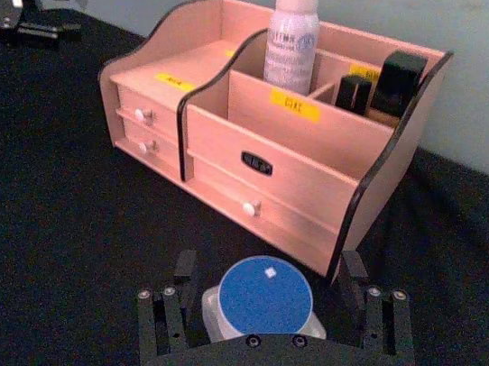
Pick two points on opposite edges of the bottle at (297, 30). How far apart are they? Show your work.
True size: about 4.1 cm
Edges: (270, 26), (318, 34)
Size in the image = sqrt((318 - 270)^2 + (34 - 26)^2) = 49 px
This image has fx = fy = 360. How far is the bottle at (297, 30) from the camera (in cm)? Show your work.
Depth = focal length * true size / size in the image = 360 * 4.1 / 49 = 30.1 cm
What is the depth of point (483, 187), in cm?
37.6
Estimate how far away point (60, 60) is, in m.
0.588
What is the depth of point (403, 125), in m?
0.255
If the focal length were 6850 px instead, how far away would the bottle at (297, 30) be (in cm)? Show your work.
Depth = focal length * true size / size in the image = 6850 * 4.1 / 49 = 573.2 cm
